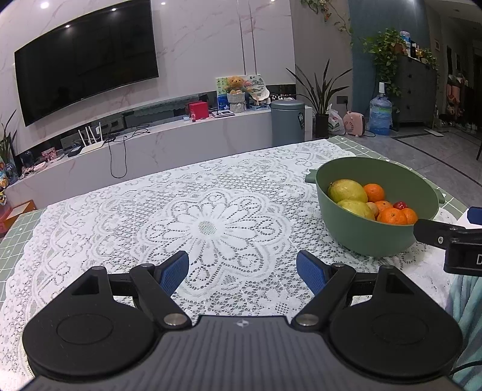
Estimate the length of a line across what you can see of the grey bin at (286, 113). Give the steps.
Physical size: about 23.9 cm
Edge pixels: (271, 123), (304, 123)
Size in pixels = 304 - 271 = 33 px
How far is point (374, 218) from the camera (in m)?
0.278
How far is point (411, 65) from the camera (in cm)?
178.8
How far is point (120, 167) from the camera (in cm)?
145.9
